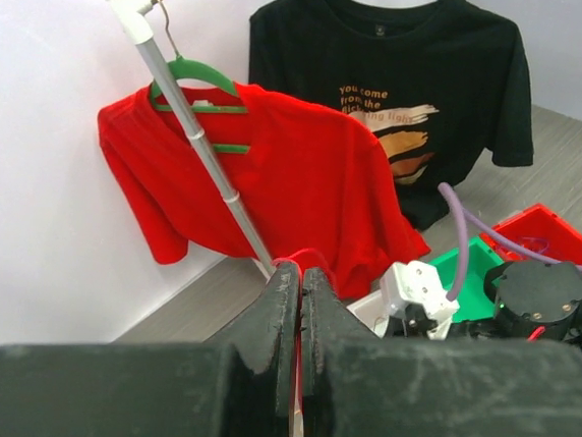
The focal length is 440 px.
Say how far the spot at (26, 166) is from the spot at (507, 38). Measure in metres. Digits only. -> 0.681
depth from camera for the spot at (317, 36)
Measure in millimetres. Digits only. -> 674
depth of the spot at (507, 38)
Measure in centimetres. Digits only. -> 57.3
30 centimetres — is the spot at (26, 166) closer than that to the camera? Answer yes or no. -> no
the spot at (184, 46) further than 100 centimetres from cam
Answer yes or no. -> no
